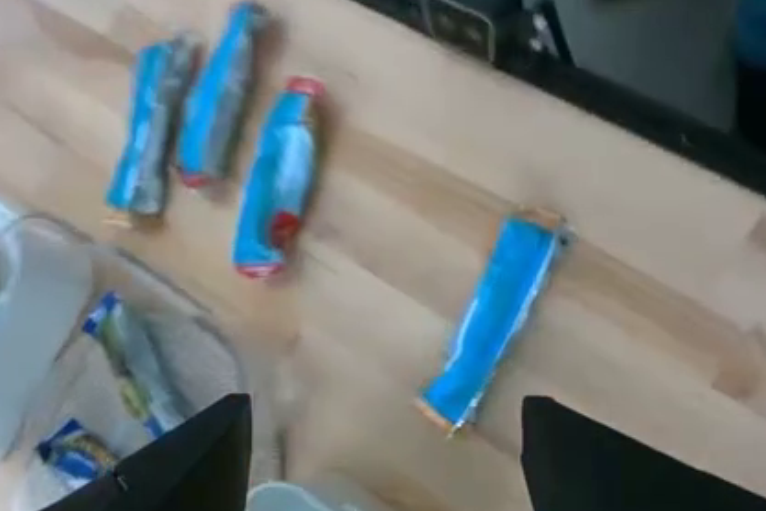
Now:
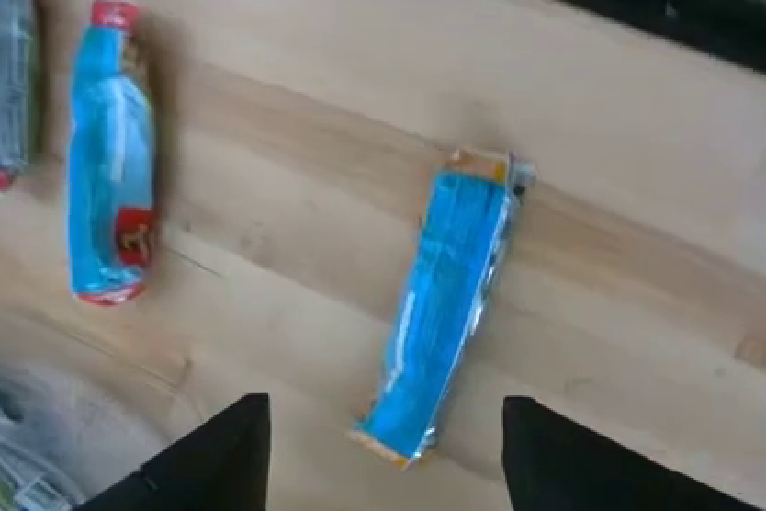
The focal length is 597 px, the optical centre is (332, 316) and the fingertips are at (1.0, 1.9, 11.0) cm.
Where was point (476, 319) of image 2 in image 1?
[520, 325]
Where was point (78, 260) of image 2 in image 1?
[240, 241]
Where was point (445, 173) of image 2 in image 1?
[512, 219]
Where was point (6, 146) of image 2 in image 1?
[209, 159]
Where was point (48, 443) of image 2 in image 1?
[174, 377]
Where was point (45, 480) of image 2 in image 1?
[169, 401]
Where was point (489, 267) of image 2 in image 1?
[535, 289]
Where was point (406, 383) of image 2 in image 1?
[462, 364]
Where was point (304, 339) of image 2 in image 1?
[387, 326]
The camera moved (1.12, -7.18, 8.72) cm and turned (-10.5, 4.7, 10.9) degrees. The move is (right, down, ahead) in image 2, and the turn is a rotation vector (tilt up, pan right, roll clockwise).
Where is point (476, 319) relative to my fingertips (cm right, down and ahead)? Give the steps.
Same point in image 1: (520, 325)
Lens distortion: small
Without the rotation = (520, 325) rotated by (10.5, -4.7, -10.9) degrees = (459, 185)
Shift in y = 185 - 319 = -134 px
Pixels from centre = 185 - 316 = -131 px
Depth = (focal length * move down - pixels from centre * move ahead) / shift = (597 * (-7.18) - (-131) * 8.72) / (-134) = (-4286.46 - (-1142.32)) / (-134) = -3144.14 / (-134) = 23.5 cm
Right of the camera = (x - centre x) * depth / focal length = (476 - 332) * 23.5 / 597 = 5.7 cm
Down from the camera = (y - centre y) * depth / focal length = (319 - 316) * 23.5 / 597 = 0.1 cm
Offset = (right, down, depth) - fingertips = (5.7, 0.1, 23.5) - (1.0, 1.9, 11.0) = (4.7, -1.8, 12.5) cm
Would closing now pinch that exact spot? no
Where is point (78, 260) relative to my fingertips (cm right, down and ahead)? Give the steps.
Same point in image 1: (240, 241)
Lens distortion: small
Without the rotation = (240, 241) rotated by (10.5, -4.7, -10.9) degrees = (161, 149)
Shift in y = 149 - 260 = -111 px
Pixels from centre = 149 - 316 = -167 px
Depth = (focal length * move down - pixels from centre * move ahead) / shift = (597 * (-7.18) - (-167) * 8.72) / (-111) = (-4286.46 - (-1456.24)) / (-111) = -2830.22 / (-111) = 25.5 cm
Right of the camera = (x - centre x) * depth / focal length = (78 - 332) * 25.5 / 597 = -10.8 cm
Down from the camera = (y - centre y) * depth / focal length = (260 - 316) * 25.5 / 597 = -2.4 cm
Offset = (right, down, depth) - fingertips = (-10.8, -2.4, 25.5) - (1.0, 1.9, 11.0) = (-11.8, -4.3, 14.5) cm
Would closing now pinch that exact spot? no
